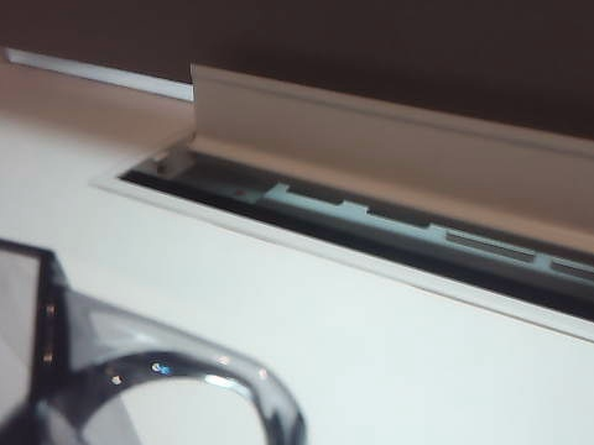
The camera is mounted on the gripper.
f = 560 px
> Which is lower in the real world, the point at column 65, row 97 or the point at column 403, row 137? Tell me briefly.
It's the point at column 65, row 97.
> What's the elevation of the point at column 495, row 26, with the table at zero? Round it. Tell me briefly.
Its height is 11 centimetres.
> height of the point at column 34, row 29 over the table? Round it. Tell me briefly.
It's 5 centimetres up.
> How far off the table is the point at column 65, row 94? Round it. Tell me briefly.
It's 0 centimetres up.
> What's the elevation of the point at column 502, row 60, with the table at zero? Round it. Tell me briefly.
It's 9 centimetres up.
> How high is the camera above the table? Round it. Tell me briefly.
It's 20 centimetres up.
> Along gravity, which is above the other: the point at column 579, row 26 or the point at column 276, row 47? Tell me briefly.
The point at column 579, row 26 is higher.
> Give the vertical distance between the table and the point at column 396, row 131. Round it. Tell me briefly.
It's 4 centimetres up.
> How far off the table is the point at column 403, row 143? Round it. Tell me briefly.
It's 3 centimetres up.
